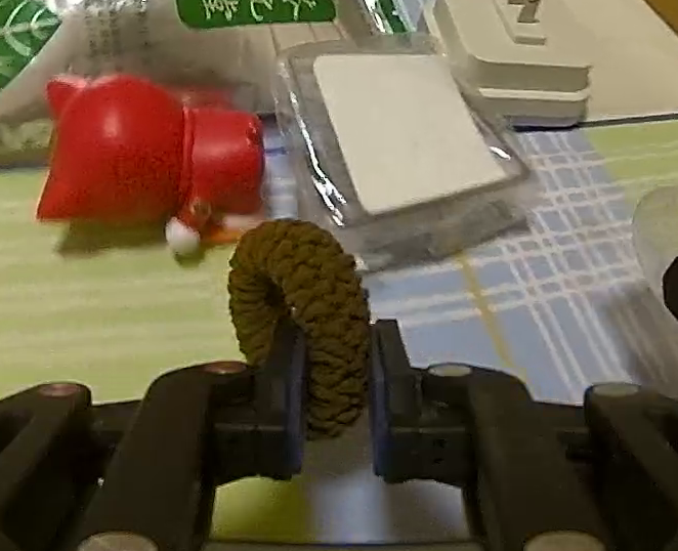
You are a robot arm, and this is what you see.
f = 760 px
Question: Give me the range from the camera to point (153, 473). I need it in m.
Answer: 0.079

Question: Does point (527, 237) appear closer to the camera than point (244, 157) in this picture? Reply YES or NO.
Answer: NO

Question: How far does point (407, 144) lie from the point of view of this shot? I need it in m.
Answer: 0.230

